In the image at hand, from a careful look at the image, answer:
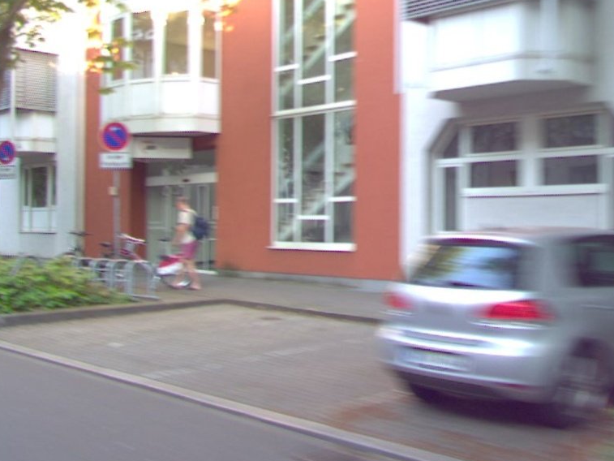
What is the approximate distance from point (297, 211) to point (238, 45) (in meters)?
4.33

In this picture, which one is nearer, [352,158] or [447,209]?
[447,209]

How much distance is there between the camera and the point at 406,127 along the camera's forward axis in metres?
14.5

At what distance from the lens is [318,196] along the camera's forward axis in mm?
21301

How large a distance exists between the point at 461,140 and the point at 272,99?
5134 millimetres

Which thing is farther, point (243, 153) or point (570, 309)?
point (243, 153)

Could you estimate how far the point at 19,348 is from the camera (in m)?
11.1

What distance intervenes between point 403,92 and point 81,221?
43.9ft

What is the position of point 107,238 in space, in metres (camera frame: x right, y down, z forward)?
(-5.45, 0.18, 23.95)

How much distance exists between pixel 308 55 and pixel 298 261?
4330mm

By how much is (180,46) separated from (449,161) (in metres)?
11.7

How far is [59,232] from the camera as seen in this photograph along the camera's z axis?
1013 inches

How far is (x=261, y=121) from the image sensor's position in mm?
18340

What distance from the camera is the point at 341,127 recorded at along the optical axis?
19.0m

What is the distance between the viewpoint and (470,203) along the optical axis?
13.7 meters

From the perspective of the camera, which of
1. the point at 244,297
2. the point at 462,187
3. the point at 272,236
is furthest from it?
the point at 272,236

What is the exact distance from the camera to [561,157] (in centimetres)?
1226

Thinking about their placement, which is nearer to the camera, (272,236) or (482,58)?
(482,58)

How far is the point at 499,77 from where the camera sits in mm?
11439

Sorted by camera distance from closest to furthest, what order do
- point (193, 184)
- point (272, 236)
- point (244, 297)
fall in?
point (244, 297) < point (272, 236) < point (193, 184)

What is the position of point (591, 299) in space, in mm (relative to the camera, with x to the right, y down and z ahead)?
(2130, 506, 5845)

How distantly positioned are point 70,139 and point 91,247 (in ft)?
10.5

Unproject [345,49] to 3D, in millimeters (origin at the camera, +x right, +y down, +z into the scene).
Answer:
(853, -3772, 17298)
